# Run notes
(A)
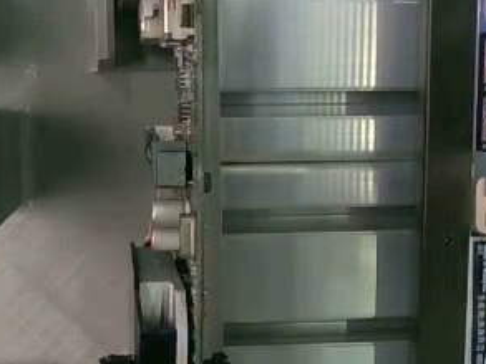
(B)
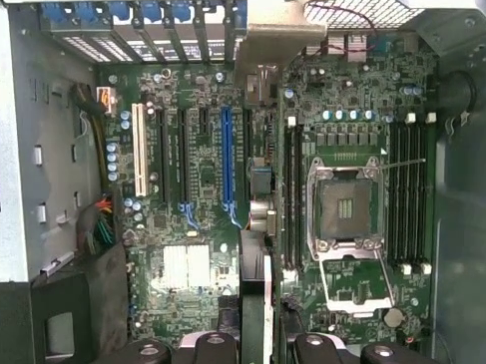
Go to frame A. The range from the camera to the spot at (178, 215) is 15.2 cm.
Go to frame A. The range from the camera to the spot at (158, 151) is 14.7 cm.
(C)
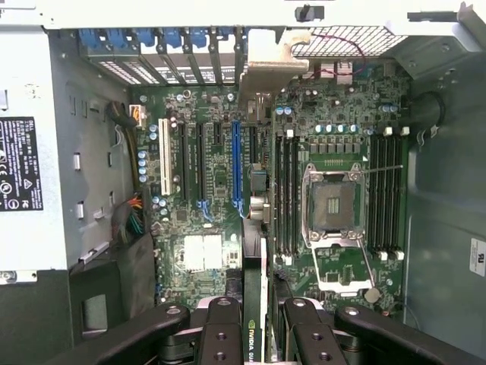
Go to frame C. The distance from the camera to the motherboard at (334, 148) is 35.0 cm.
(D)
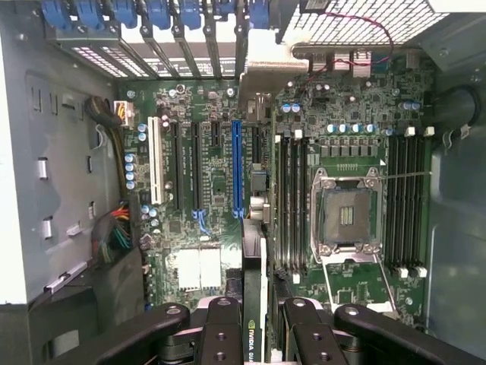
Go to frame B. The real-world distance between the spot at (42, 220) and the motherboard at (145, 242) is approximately 13.5 cm.
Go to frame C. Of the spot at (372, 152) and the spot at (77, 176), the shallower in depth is the spot at (77, 176).
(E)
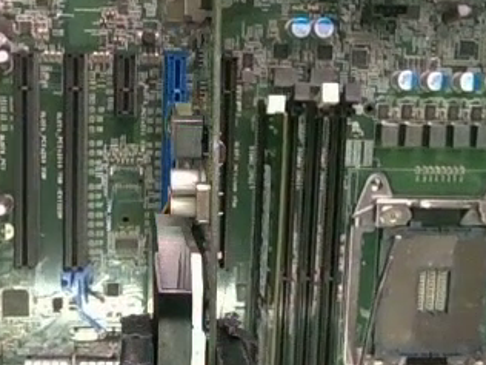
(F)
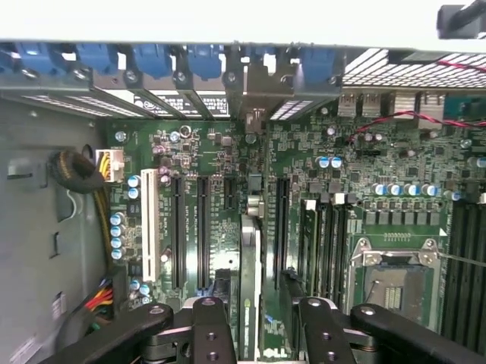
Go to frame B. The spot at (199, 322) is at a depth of 39.1 cm.
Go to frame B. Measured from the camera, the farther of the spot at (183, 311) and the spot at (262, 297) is the spot at (183, 311).
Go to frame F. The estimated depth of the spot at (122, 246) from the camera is 23.4 cm.
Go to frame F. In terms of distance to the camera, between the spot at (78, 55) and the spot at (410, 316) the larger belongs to the spot at (410, 316).
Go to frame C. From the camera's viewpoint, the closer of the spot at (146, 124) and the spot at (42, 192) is the spot at (42, 192).
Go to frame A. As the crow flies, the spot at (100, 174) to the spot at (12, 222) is 3.3 cm.
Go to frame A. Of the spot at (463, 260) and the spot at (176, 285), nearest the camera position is the spot at (176, 285).
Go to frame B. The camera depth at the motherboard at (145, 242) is 38.1 cm.
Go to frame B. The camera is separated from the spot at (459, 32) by 28.6 cm.
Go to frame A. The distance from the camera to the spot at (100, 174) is 21.0 cm.
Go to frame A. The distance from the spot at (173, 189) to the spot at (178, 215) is 0.6 cm.
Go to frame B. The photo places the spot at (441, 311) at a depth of 38.4 cm.
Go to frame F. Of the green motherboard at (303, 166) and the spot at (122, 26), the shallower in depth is the spot at (122, 26).
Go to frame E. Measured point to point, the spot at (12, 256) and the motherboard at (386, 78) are 17.5 cm apart.
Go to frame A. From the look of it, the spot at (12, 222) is 20.5 cm from the camera.
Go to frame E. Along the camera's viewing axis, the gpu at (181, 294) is 13.3 cm out.
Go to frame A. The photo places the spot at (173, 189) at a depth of 15.2 cm.
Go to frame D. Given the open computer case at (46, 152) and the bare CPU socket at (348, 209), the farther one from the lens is the bare CPU socket.
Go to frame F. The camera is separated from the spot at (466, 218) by 23.8 cm.
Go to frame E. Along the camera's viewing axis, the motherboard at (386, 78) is 26.3 cm out.
